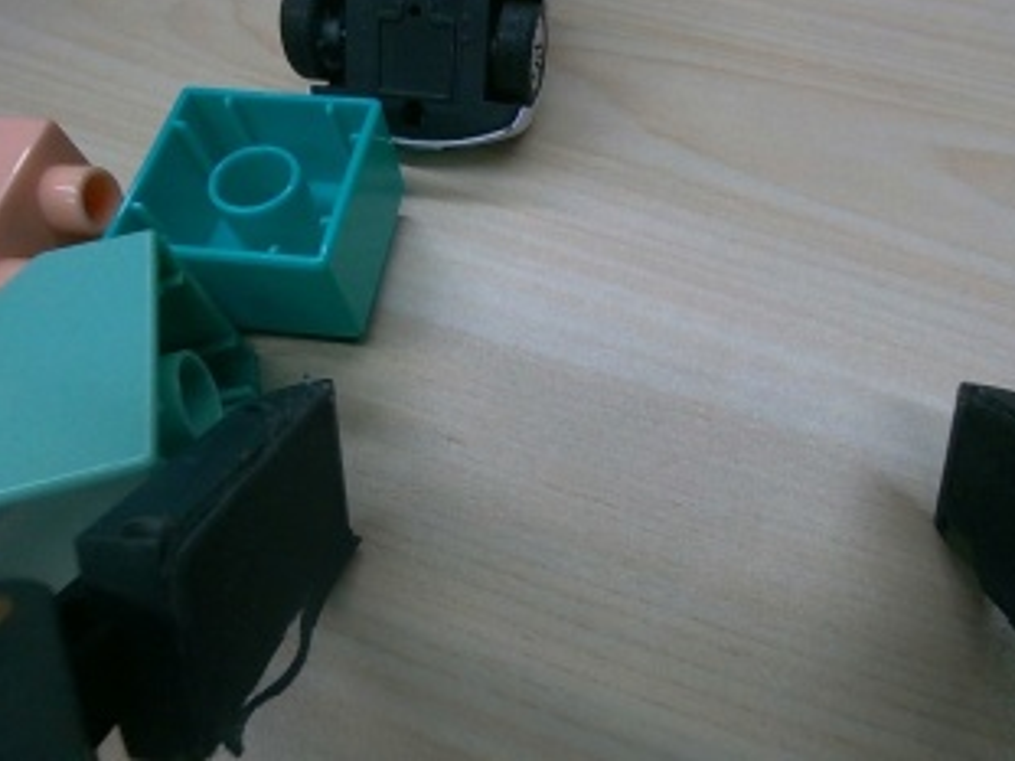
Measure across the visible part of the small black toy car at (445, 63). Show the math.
True span ≈ 4.4 cm
Edges: (288, 63), (543, 63)
Apparent span = 543 - 288 = 255 px
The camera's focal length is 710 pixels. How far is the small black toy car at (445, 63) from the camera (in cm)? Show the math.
Depth = focal length · true span / apparent span = 710 · 4.4 / 255 = 12.3 cm
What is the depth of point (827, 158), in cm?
13.4
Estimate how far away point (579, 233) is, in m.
0.13
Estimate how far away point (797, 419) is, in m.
0.11
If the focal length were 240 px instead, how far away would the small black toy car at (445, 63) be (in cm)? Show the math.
Depth = focal length · true span / apparent span = 240 · 4.4 / 255 = 4.1 cm
